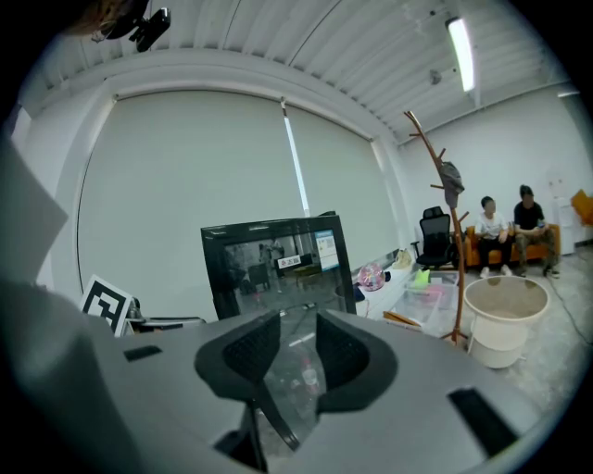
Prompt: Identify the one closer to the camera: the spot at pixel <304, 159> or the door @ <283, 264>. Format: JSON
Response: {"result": "door @ <283, 264>"}

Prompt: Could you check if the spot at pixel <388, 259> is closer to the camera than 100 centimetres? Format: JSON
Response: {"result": false}

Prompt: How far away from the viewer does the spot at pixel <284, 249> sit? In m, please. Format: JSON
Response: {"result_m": 0.332}

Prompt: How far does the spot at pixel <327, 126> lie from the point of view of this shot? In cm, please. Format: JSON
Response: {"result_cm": 148.8}

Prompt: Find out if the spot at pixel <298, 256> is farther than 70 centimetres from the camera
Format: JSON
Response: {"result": false}

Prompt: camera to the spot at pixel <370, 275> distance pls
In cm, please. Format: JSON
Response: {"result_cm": 125.5}

